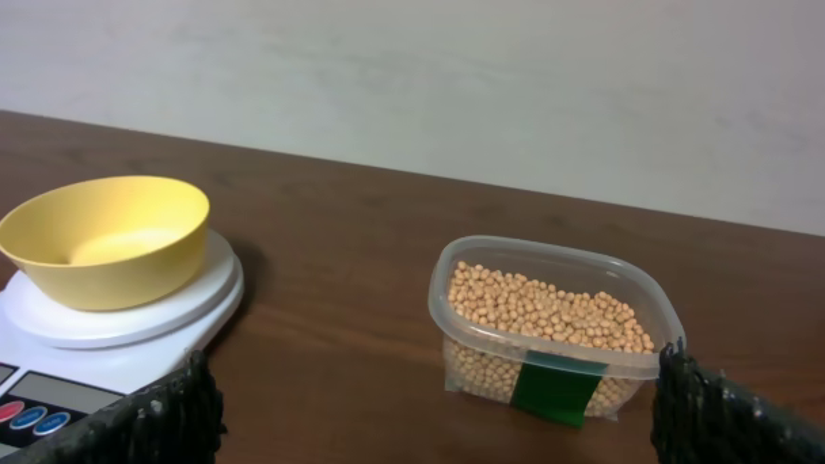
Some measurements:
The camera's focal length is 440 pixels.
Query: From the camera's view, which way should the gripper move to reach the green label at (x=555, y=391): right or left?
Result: right
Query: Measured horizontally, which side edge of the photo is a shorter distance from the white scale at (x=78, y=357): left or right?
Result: left
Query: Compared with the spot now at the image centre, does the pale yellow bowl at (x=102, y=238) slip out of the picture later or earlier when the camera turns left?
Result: later
